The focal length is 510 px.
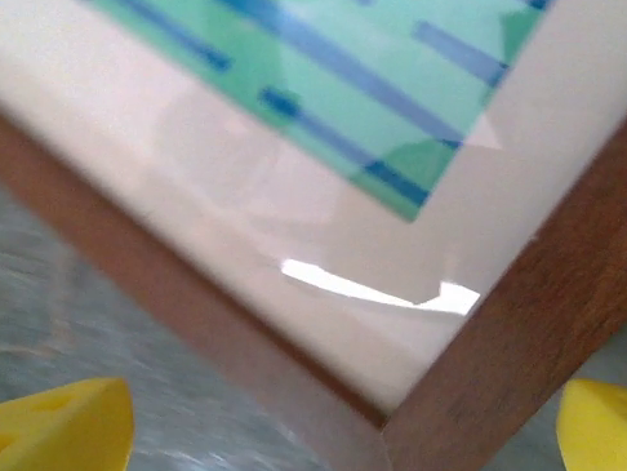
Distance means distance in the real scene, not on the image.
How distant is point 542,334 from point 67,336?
6.61 inches

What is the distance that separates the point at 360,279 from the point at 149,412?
105mm

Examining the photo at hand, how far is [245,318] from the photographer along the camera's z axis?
5.86 inches

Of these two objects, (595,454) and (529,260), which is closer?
(595,454)

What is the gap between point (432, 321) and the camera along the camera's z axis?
0.121 m

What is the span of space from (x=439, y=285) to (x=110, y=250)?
0.108m

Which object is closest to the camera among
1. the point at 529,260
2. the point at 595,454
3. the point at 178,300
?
the point at 595,454

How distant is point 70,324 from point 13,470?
5.41 inches

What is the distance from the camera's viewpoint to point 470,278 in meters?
0.113

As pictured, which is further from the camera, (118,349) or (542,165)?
(118,349)

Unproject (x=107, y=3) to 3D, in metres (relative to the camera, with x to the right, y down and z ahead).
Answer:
(-0.057, -0.065, 0.140)

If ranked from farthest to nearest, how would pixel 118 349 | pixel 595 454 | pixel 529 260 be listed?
pixel 118 349, pixel 529 260, pixel 595 454

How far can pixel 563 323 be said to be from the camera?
0.342ft

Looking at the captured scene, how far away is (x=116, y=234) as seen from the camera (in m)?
0.165

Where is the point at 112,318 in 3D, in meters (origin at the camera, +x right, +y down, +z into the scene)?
(-0.069, 0.028, 0.179)

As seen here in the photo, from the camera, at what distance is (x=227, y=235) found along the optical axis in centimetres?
14.4

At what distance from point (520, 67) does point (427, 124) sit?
22 mm

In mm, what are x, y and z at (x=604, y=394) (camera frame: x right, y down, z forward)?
(48, 26, 81)

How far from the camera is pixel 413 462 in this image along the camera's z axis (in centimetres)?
13.3

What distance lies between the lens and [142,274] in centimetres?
16.4

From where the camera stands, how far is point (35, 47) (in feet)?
0.522

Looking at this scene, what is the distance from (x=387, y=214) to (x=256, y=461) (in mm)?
98

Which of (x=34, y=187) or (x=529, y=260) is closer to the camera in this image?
(x=529, y=260)
